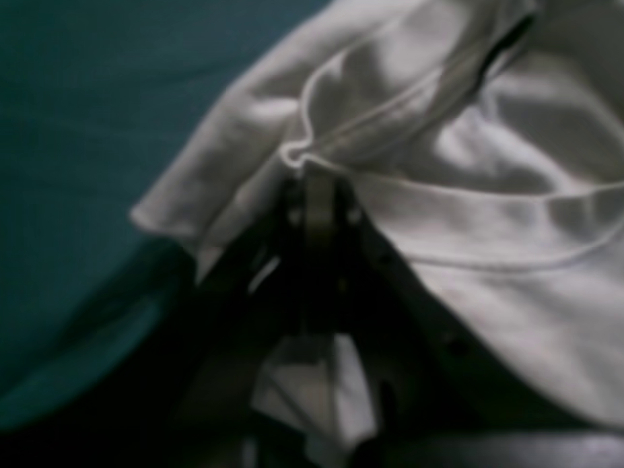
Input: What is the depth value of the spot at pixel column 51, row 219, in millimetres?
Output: 120
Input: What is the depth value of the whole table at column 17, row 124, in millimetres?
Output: 119
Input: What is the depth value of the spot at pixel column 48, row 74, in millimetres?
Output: 122
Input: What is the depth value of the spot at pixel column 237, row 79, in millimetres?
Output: 140
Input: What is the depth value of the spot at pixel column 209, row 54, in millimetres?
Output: 138
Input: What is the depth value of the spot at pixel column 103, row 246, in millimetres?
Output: 124
